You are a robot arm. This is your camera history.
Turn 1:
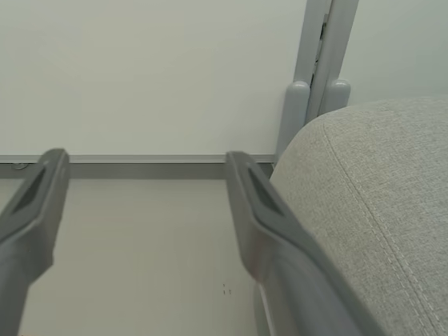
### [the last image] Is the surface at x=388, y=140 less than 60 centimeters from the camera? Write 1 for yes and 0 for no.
1

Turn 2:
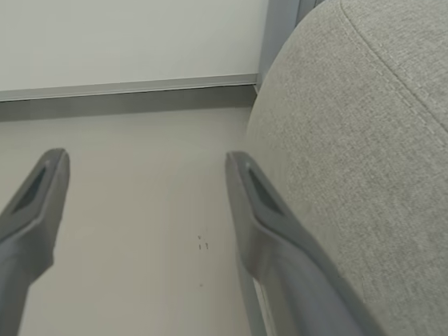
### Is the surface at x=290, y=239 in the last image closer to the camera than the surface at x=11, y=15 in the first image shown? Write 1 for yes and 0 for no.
1

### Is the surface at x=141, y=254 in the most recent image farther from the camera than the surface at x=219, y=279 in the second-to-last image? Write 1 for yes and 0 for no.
0

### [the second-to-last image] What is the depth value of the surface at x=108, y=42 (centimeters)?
60.8 centimeters

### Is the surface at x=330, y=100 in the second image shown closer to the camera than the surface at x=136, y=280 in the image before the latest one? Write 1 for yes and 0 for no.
1

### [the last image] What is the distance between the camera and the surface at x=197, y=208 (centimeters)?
53.5 centimeters

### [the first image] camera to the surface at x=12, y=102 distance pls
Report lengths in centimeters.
65.1 centimeters

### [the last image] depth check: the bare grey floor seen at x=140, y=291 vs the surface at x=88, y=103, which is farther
The surface at x=88, y=103

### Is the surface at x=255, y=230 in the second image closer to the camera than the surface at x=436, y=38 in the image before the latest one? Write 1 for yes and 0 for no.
1

